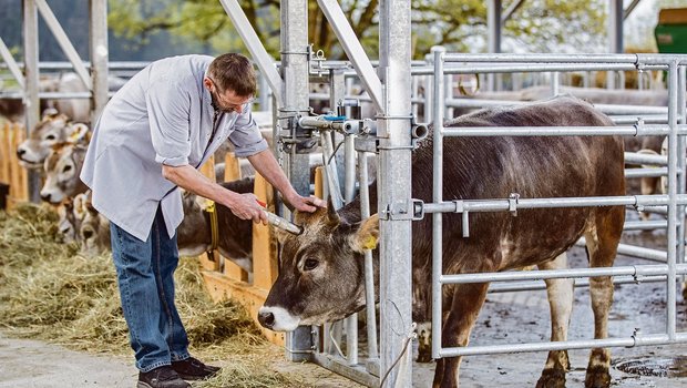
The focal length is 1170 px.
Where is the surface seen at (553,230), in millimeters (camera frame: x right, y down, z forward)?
(1020, 175, 5684)

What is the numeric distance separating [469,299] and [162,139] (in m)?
1.52

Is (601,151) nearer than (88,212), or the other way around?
(601,151)

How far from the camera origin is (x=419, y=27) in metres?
27.7

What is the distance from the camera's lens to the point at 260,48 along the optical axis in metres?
5.86

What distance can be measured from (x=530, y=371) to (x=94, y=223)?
4.00 m

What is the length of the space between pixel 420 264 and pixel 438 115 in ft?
2.33

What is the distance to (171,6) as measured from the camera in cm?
3144

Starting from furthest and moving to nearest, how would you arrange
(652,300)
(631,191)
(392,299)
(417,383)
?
(631,191), (652,300), (417,383), (392,299)

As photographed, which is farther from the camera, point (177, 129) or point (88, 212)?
point (88, 212)

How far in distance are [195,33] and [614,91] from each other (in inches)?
569

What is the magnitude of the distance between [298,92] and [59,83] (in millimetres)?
13576

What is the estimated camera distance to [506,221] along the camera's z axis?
539 cm

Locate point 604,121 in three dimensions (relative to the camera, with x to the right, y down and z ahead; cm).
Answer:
(136, -38, 608)

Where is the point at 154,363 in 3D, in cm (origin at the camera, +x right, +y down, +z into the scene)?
(-86, 77, 535)

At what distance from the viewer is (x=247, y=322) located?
22.1 ft

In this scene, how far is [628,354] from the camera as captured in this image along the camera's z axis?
6629 mm

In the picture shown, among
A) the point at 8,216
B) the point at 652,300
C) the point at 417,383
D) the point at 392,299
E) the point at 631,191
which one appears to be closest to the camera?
the point at 392,299

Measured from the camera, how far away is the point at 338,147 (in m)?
5.68

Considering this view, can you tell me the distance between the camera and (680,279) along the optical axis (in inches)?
331

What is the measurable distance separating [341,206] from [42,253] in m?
4.72

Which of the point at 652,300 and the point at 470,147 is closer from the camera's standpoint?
the point at 470,147

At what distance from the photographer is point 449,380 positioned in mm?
5105
